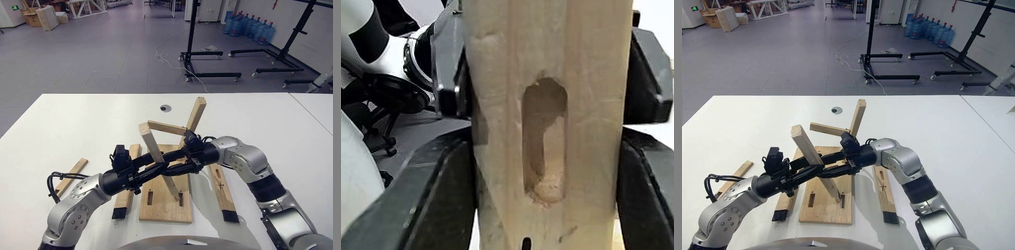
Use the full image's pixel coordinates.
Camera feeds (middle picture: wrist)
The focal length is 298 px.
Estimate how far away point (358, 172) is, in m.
0.220
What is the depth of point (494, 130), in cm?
7.8
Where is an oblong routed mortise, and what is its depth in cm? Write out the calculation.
Pixel: (546, 135)
Opposite edges: (522, 141), (564, 141)
Size in the image = 564 - 522 = 42 px
Physical size: about 1.1 cm
Distance from the camera = focal length * physical size / size in the image = 298 * 1.1 / 42 = 7.8 cm
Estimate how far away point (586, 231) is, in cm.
8.6
